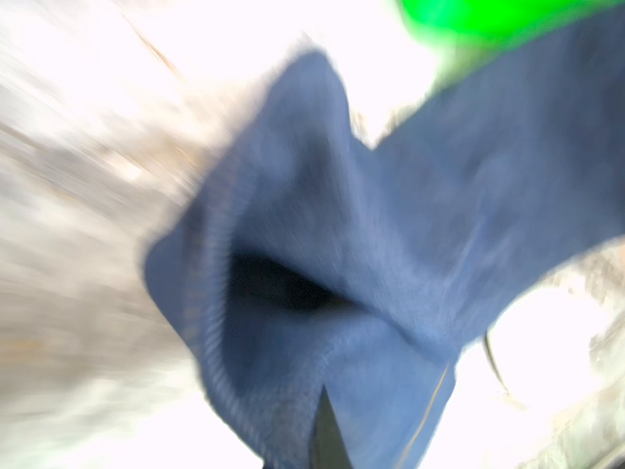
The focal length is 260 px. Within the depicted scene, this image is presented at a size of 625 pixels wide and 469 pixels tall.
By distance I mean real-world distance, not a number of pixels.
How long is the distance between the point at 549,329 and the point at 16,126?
1.722ft

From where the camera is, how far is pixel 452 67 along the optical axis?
35.2cm

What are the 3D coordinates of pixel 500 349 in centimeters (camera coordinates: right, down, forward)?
(19.6, 11.3, 27.8)

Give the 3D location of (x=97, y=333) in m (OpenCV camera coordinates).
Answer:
(-0.137, 0.059, 0.162)

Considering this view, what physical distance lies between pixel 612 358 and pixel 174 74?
58.2 cm

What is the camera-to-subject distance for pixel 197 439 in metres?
0.168

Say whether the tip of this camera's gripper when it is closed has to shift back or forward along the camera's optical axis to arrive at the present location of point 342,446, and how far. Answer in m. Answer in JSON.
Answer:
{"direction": "back", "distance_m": 0.029}

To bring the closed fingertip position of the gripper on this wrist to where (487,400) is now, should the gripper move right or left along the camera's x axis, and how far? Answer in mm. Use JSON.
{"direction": "right", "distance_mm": 176}

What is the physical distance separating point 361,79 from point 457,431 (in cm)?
33.9

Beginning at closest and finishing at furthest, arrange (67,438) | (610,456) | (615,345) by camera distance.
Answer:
(67,438) → (610,456) → (615,345)

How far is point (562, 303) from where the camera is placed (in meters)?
0.331

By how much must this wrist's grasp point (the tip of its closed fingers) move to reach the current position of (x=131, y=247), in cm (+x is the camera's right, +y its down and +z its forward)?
(-12.2, -4.5, 8.6)

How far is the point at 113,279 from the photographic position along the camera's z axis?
0.561ft

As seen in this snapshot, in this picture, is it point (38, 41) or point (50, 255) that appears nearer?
point (50, 255)

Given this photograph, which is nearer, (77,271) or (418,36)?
(77,271)

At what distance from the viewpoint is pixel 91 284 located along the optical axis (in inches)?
6.54

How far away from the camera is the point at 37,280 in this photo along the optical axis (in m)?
0.157

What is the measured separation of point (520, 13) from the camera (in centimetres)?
31.9

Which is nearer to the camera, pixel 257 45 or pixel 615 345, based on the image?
pixel 257 45

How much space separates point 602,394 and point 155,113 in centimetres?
55.7

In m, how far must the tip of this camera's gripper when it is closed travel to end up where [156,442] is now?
0.136

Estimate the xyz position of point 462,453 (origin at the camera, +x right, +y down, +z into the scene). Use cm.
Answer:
(13.6, 18.6, 23.7)

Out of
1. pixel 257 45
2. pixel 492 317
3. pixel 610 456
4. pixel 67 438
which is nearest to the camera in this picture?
pixel 67 438

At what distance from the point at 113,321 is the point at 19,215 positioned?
86 millimetres

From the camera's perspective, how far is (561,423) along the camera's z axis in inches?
11.37

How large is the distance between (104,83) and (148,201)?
92mm

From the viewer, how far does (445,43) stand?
0.357 m
